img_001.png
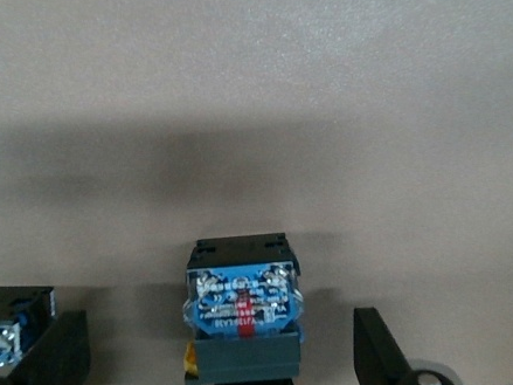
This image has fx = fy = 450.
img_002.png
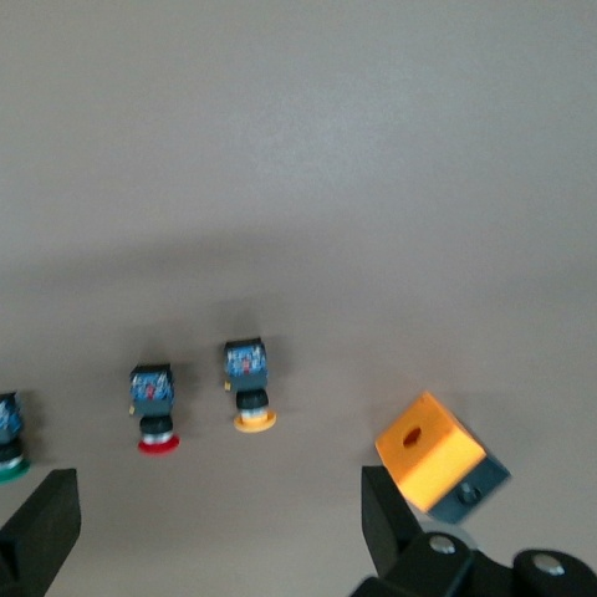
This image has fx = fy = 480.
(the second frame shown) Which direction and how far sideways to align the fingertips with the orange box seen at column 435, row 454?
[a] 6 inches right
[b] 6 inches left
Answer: [a] 6 inches right
